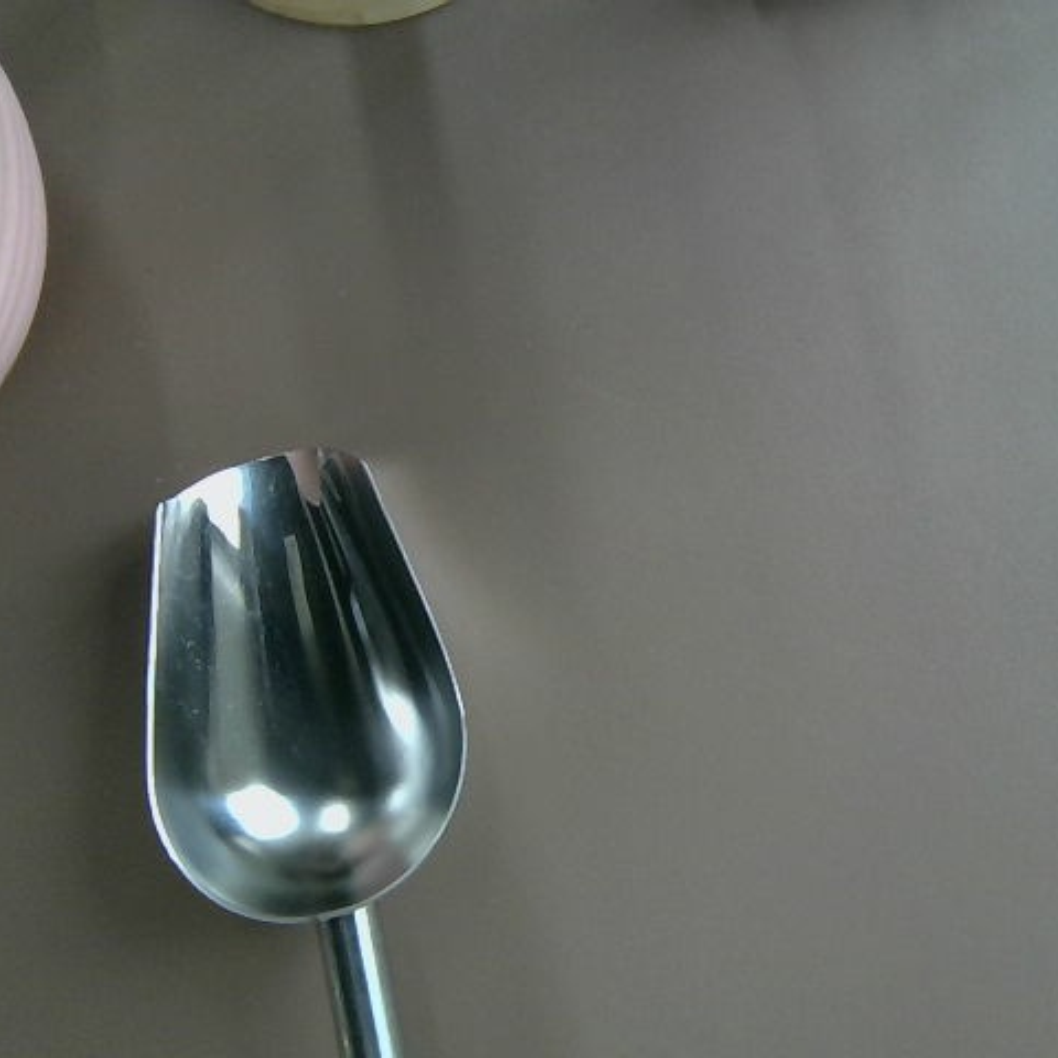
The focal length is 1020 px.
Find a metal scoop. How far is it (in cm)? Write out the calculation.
Pixel: (309, 743)
Edge pixels: (148, 753), (463, 753)
Apparent size = 463 - 148 = 315 px
Physical size: about 9.7 cm
Distance from the camera = focal length * physical size / apparent size = 1020 * 9.7 / 315 = 31.4 cm
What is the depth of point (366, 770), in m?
0.328
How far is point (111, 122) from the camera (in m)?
0.351
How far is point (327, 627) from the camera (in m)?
0.333
